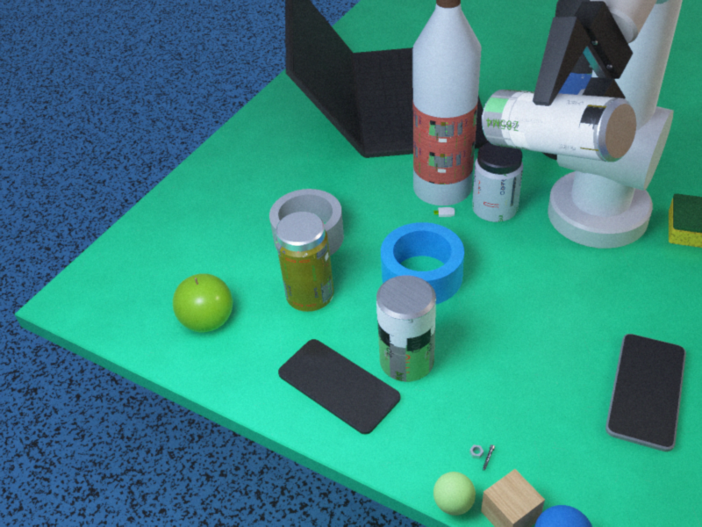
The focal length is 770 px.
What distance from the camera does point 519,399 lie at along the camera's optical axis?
2.924 feet

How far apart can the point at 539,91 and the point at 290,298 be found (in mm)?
446

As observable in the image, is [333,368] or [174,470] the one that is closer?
[333,368]

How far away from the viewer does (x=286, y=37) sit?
1172 mm

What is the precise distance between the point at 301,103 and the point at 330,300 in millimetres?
475

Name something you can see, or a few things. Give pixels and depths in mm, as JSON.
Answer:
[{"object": "cube", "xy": [512, 502], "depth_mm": 758}, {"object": "jar", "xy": [304, 261], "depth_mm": 932}, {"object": "laptop", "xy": [354, 84], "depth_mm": 1344}]

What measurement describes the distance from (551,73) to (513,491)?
1.324ft

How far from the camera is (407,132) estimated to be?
1245 millimetres

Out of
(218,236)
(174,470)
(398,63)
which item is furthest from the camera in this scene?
(174,470)

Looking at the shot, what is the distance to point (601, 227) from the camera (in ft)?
3.388

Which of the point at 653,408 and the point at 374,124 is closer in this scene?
the point at 653,408

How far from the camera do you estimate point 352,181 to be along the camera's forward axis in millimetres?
1186

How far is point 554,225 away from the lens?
108.1 cm

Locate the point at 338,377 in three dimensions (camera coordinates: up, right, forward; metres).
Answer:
(-0.135, -0.015, 0.918)

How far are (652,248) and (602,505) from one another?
40.0cm

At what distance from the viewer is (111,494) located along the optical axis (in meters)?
1.837

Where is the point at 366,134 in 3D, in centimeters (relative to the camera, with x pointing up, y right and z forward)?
(20.8, 2.5, 124.8)

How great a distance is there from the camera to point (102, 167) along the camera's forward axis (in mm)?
2741
